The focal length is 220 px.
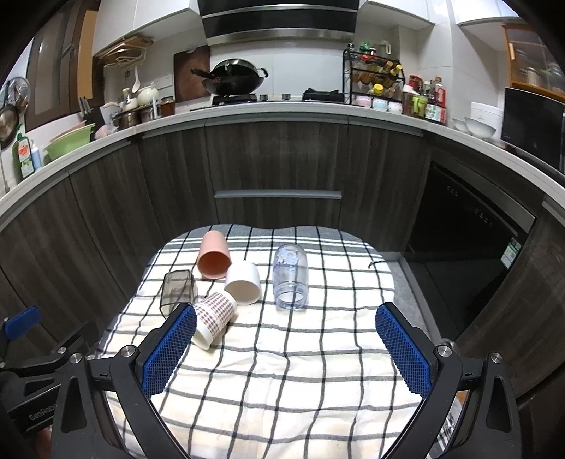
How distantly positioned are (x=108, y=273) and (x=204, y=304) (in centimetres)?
70.8

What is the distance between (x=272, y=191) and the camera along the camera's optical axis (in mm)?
952

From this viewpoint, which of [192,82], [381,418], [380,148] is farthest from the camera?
[192,82]

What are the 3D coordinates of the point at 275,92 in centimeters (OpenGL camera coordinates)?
(-6.3, 94.5, -113.2)

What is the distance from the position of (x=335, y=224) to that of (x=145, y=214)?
971 millimetres

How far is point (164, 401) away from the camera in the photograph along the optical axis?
8.87 inches

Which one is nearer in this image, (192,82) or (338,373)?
(338,373)

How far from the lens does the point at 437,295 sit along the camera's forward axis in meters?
0.74

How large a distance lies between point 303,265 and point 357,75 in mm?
1191

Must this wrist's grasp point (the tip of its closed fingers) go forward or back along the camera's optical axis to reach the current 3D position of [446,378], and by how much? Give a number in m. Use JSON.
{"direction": "back", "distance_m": 0.081}

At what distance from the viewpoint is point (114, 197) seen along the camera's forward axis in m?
0.70

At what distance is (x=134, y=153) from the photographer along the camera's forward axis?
786 mm

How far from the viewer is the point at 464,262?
0.57 m

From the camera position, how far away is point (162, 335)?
77 mm

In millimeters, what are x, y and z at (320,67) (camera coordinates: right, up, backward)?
(216, 1084, -1013)

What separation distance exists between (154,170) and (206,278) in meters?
0.78

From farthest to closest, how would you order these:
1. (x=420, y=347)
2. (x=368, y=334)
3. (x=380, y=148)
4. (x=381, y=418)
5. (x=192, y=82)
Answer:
(x=192, y=82) → (x=380, y=148) → (x=368, y=334) → (x=381, y=418) → (x=420, y=347)

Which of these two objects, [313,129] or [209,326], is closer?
[209,326]

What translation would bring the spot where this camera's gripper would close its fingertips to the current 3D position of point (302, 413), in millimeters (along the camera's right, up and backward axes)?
(22, -199, -103)

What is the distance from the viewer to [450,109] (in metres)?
0.64

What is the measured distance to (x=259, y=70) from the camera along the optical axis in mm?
807

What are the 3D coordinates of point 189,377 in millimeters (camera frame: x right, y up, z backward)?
(-150, -210, -267)

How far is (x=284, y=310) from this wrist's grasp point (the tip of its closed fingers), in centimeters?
27.3

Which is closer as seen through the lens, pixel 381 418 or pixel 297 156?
pixel 381 418

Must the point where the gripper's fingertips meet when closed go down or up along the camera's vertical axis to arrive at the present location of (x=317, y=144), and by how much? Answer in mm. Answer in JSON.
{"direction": "up", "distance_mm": 435}

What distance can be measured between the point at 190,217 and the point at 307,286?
87.7 cm

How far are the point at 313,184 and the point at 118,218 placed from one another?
34.87 inches
